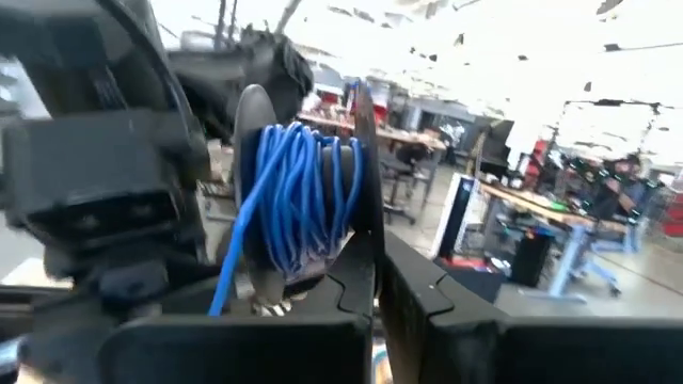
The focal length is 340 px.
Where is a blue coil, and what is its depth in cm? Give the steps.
Location: (302, 236)
Opposite edges: (238, 213), (338, 243)
Span in pixels = √((338 − 238)² + (243 − 213)²) = 104 px
Actual span ≈ 3.4 cm
Depth = focal length × actual span / span in pixels = 340 × 3.4 / 104 = 11.1 cm
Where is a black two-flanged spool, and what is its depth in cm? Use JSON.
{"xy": [254, 115], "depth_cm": 11.7}
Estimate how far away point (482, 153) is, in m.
3.639
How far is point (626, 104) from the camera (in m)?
3.048
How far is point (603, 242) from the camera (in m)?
2.870
